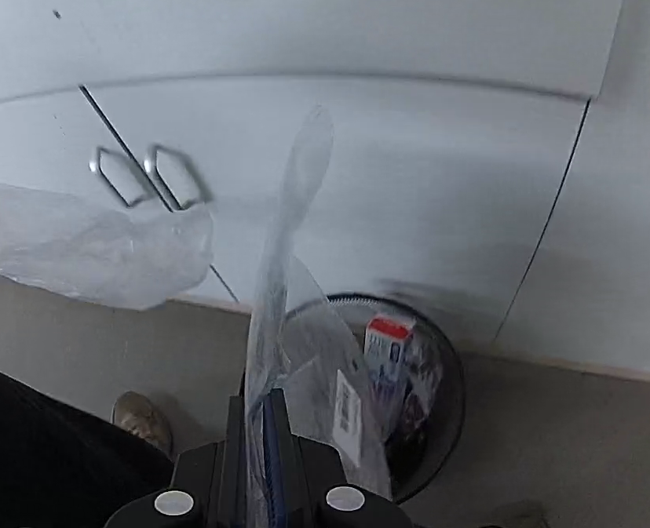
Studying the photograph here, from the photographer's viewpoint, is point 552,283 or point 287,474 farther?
point 552,283

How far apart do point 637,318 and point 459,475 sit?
0.36m

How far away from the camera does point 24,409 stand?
0.950 ft

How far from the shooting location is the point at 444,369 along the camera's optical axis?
0.56 m

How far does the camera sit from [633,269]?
428 mm

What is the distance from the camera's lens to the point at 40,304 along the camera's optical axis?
3.131ft

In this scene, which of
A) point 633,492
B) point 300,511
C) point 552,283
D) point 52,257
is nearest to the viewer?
point 300,511

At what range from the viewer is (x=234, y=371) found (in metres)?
0.82

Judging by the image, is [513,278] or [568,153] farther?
[513,278]

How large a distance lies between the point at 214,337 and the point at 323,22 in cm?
68.2

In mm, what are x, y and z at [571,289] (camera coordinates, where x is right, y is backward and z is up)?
(281, -498, -26)

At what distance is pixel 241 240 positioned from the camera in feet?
1.89

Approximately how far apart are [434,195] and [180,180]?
25.1 cm

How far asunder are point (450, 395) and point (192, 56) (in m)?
0.46

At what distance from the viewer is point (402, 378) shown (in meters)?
0.57

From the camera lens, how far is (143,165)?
18.07 inches

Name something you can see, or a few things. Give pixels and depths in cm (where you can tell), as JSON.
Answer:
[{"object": "clear plastic wrapper", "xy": [268, 321]}, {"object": "bag", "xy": [53, 234], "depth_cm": 20.8}, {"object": "small carton", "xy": [387, 353], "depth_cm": 55.2}]

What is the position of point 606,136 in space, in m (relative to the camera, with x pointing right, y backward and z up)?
(0.203, -0.296, 0.090)
